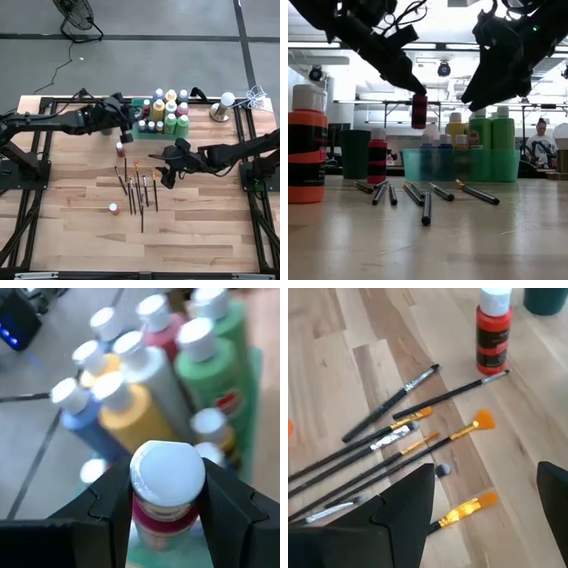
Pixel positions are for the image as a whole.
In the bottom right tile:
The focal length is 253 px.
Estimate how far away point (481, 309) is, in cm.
22.6
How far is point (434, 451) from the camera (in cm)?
24.8
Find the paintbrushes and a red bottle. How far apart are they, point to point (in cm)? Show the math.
Paintbrushes: at (399, 436), depth: about 25.4 cm
Red bottle: at (493, 335), depth: about 23.9 cm
Gap across the image: about 13.4 cm
Depth gap = 25.4 - 23.9 = 1.5 cm
Total distance = sqrt(gap across the image^2 + depth gap^2) = sqrt(13.4^2 + 1.5^2) = 13.5 cm
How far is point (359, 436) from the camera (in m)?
0.258
